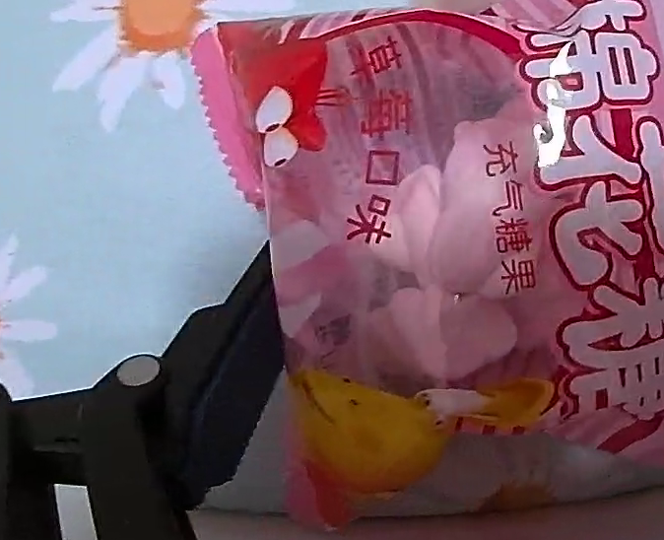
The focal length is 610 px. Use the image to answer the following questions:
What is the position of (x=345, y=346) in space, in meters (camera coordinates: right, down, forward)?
(0.002, 0.012, 0.094)

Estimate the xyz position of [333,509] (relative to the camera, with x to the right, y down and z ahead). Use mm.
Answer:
(-2, 44, 106)

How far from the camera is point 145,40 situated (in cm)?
14.7

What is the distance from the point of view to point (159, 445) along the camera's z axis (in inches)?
3.20

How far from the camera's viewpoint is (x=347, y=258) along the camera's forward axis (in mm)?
92

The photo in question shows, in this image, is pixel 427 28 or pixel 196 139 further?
pixel 196 139

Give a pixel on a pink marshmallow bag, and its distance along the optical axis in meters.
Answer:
(491, 237), 0.085 meters

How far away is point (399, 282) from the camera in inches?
3.53

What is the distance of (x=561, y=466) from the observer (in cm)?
13.4

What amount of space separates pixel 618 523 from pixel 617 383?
0.060 m

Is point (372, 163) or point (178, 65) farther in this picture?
point (178, 65)

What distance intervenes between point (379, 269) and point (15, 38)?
12.9 cm

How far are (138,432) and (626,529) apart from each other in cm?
10.3

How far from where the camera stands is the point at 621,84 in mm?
81

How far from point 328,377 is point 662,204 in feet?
0.189

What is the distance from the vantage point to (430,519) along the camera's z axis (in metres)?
0.134

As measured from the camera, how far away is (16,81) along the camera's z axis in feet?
0.486

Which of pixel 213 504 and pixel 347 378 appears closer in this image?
pixel 347 378
